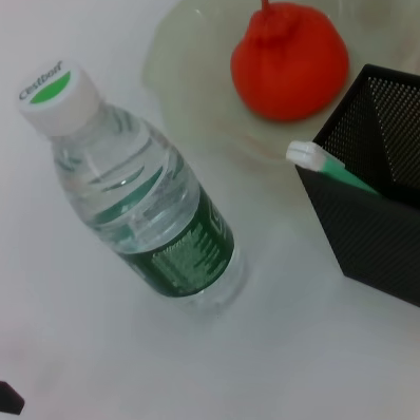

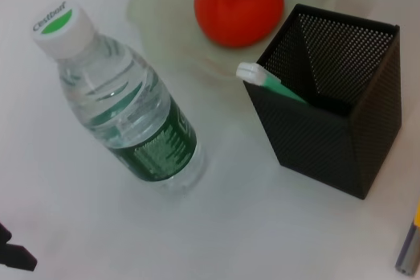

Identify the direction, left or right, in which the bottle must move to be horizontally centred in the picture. Right.
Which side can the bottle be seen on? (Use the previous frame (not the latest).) Left.
